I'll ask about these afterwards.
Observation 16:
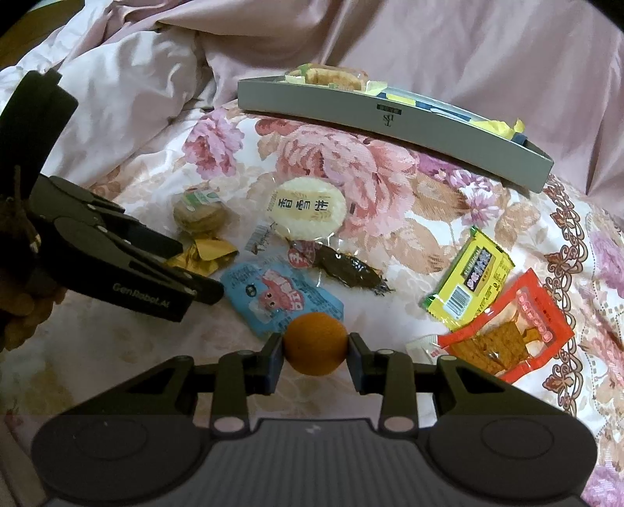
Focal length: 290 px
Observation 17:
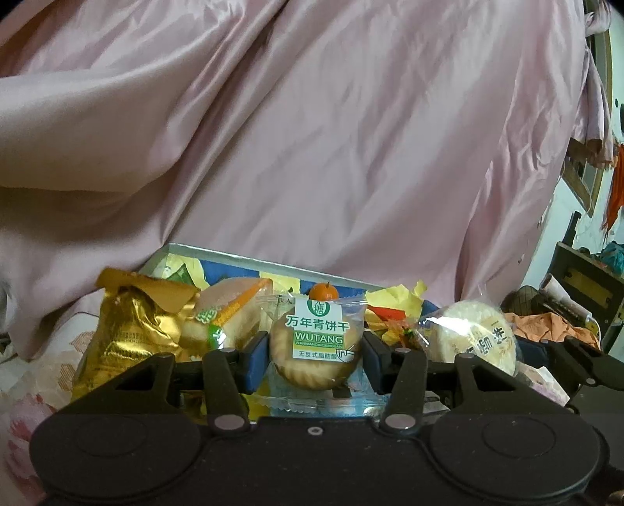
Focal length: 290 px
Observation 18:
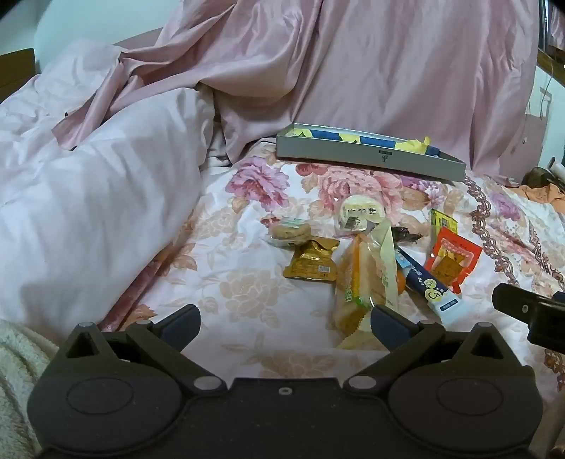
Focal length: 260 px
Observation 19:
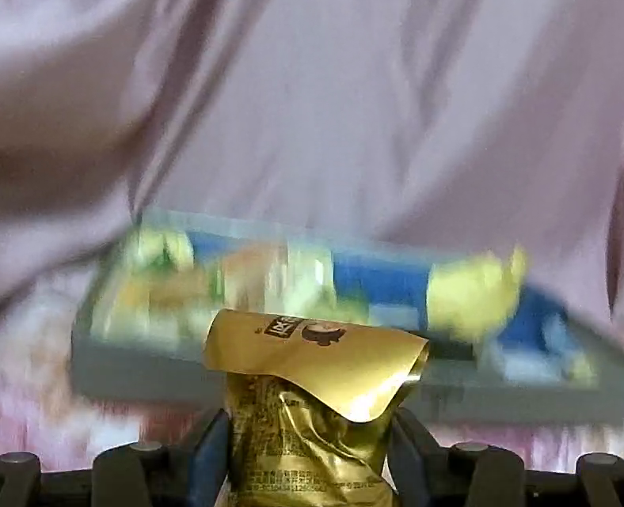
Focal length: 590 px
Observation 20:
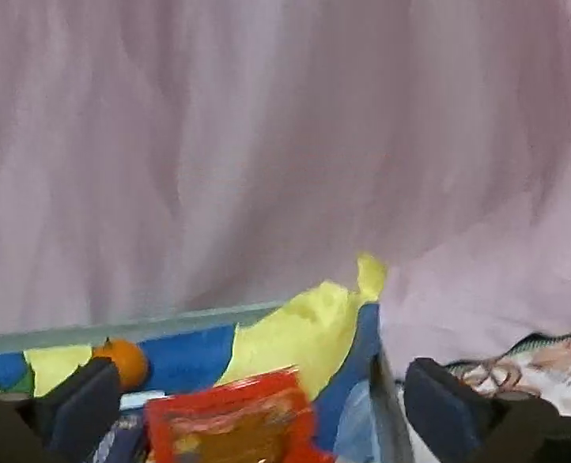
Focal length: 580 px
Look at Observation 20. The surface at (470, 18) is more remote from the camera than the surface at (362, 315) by 0.106 meters.
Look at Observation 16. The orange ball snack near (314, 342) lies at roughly 0.127 meters from the camera.
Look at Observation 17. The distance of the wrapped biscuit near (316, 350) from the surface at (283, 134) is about 0.317 meters.
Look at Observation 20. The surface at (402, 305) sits 0.432 meters from the camera.
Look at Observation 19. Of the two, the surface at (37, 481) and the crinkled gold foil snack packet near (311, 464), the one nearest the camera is the surface at (37, 481).
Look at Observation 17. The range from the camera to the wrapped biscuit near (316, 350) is 0.134 meters.
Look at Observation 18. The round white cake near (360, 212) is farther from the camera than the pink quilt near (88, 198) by 0.205 meters.
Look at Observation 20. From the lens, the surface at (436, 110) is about 0.407 meters away.
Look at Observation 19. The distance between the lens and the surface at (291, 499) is 0.120 meters.
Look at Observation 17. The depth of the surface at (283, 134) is 0.359 meters.
